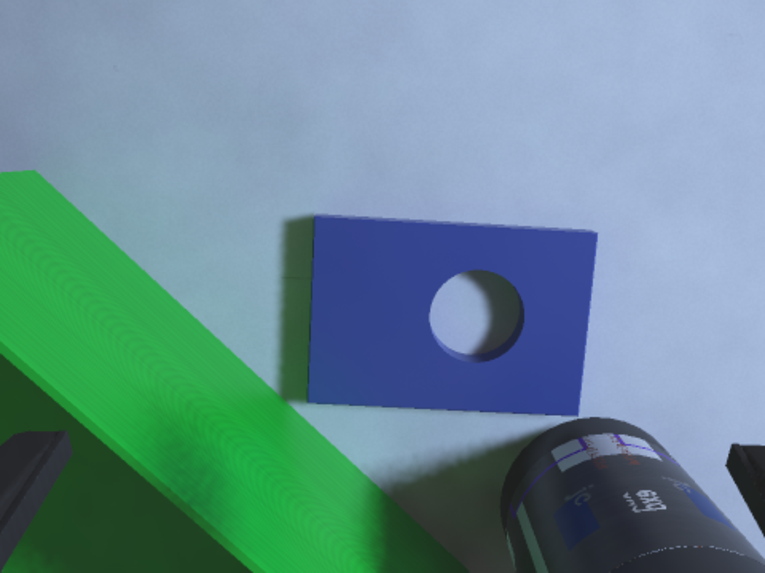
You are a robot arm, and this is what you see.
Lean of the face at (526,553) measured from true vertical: 0°
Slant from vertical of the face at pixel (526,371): 90°
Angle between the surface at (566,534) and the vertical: 0°
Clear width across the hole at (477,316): 3.0 cm
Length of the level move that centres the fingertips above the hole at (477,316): 2.7 cm
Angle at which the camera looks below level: 79°
